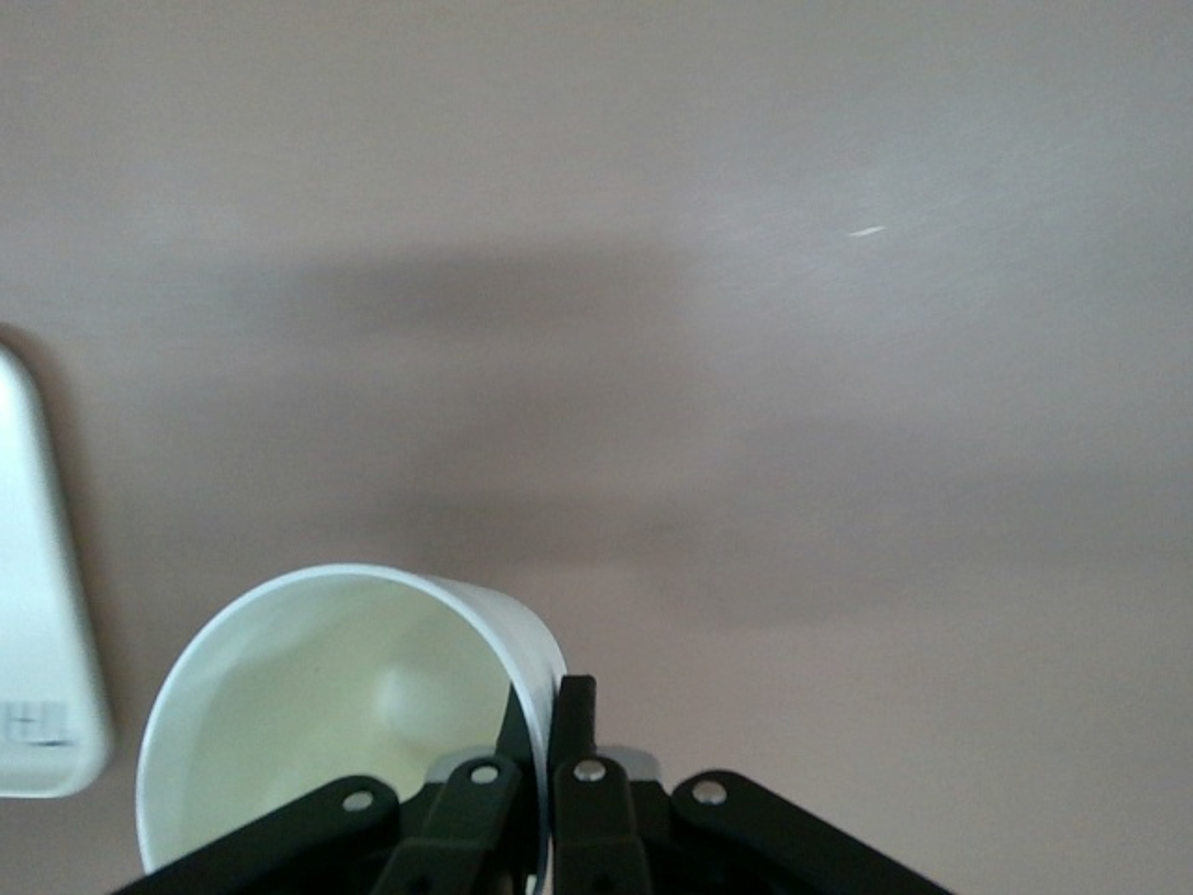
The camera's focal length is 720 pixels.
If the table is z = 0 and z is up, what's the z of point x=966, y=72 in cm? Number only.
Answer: 0.0
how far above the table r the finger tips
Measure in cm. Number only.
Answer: 13.5
